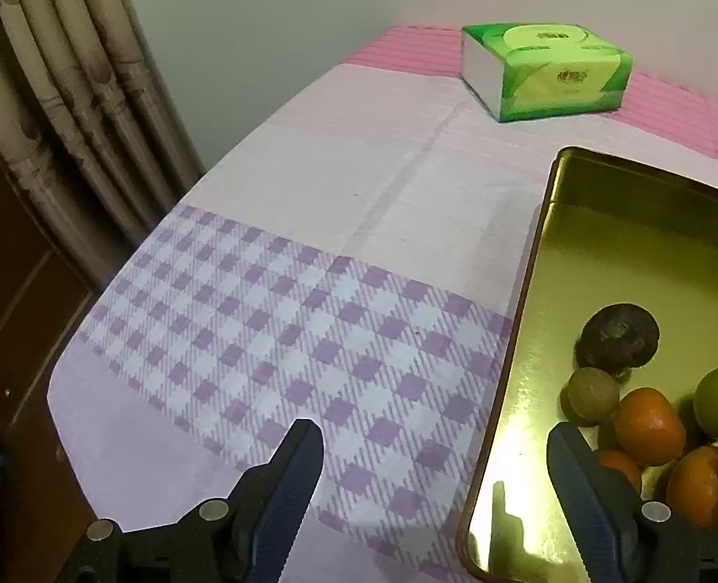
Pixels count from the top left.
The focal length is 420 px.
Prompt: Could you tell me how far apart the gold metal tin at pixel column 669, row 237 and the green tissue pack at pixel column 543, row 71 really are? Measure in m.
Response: 0.164 meters

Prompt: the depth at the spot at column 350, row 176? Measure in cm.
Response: 30.3 centimeters

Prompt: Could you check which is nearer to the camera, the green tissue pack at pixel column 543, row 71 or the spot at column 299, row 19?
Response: The green tissue pack at pixel column 543, row 71

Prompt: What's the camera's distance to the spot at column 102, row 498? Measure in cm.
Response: 19.1 centimeters

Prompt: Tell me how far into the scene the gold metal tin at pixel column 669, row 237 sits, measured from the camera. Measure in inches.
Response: 8.7 inches

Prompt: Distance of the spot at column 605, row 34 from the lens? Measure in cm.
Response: 35.7 centimeters

